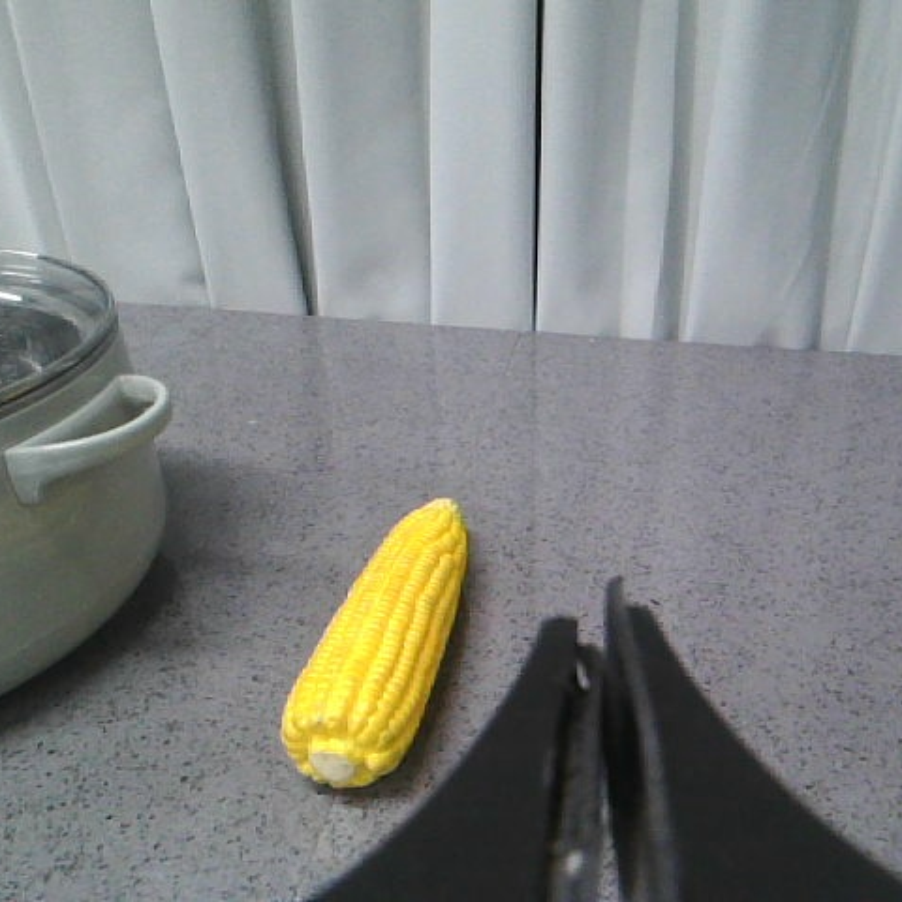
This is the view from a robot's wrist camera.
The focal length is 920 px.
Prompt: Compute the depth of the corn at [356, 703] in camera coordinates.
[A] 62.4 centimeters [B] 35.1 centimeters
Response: B

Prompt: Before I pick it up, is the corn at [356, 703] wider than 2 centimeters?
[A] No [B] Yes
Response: B

